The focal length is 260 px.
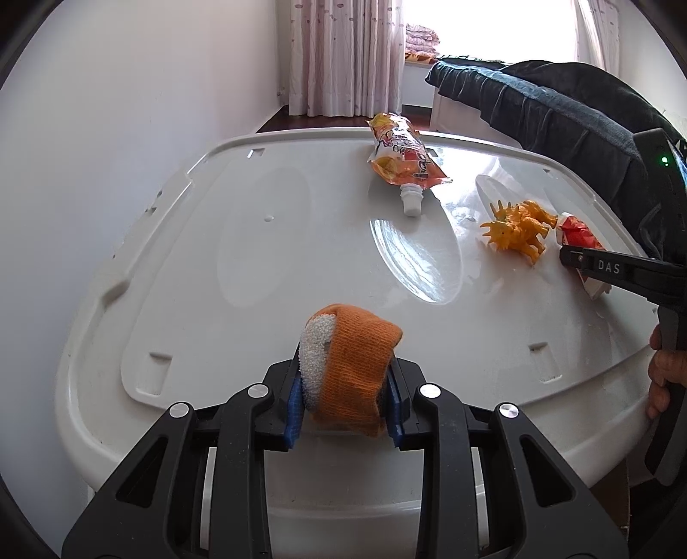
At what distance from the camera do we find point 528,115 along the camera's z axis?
17.07 inches

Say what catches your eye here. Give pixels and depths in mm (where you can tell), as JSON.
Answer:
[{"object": "white plastic lid", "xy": [215, 267], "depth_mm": 166}, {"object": "white wall", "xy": [107, 129]}]

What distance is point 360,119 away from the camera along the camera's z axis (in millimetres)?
1610

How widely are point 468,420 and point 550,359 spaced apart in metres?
0.101

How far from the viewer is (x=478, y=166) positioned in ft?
0.963

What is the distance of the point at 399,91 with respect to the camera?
4.923ft

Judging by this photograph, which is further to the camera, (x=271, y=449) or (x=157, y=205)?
(x=157, y=205)

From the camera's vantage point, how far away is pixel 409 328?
0.454ft

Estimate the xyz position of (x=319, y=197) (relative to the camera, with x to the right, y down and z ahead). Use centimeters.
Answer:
(-2.4, -7.3, 22.4)

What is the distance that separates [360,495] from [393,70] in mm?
2039

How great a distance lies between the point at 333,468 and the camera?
91 mm

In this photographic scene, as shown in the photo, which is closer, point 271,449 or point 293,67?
point 271,449

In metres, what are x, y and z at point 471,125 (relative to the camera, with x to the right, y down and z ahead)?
(0.491, -0.608, 0.821)

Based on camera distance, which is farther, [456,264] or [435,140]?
[435,140]

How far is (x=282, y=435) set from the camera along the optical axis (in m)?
0.062

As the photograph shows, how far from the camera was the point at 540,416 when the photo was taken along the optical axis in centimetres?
9.8

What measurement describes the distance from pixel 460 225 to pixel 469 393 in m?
0.142

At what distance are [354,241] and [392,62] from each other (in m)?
1.885
